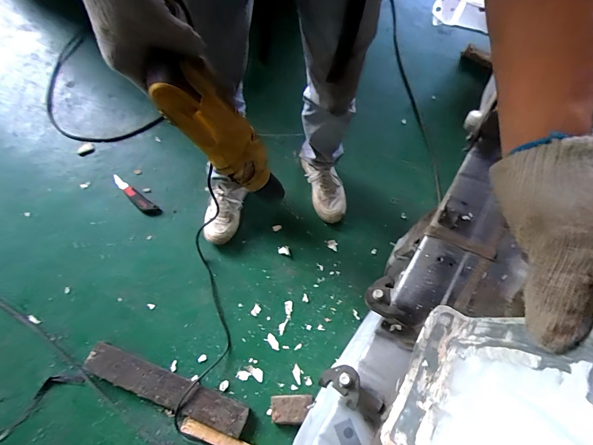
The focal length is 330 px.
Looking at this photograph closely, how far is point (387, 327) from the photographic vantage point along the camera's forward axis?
1.597 ft

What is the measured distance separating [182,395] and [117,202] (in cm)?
64.8

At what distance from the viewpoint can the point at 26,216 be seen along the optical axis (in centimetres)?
115.1

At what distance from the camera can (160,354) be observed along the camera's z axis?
0.940m

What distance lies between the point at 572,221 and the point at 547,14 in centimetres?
14.2

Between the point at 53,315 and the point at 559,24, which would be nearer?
the point at 559,24

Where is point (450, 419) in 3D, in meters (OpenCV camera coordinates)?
(0.110, 0.141, 0.235)

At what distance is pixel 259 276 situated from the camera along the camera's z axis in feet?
3.322

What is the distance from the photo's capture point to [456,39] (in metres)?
1.312

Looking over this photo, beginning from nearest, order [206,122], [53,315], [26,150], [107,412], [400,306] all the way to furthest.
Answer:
1. [206,122]
2. [400,306]
3. [107,412]
4. [53,315]
5. [26,150]

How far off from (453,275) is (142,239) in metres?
0.938

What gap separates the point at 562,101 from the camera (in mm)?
209

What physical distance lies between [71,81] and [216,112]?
1254mm

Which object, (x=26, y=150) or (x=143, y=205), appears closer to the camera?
(x=143, y=205)

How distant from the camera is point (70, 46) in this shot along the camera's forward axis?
1.315 metres

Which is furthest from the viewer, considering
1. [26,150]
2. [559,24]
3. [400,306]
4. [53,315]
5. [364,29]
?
[26,150]

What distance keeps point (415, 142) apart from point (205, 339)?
0.977 m

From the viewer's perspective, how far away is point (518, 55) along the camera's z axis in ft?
0.753

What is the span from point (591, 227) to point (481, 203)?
39.6cm

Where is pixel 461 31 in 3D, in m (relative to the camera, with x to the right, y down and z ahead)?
(0.661, -0.764, 1.313)

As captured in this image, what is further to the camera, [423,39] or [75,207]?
[423,39]

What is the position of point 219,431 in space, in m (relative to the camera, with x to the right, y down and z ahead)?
(-0.199, 0.542, 0.851)

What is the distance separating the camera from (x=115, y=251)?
107.9 centimetres
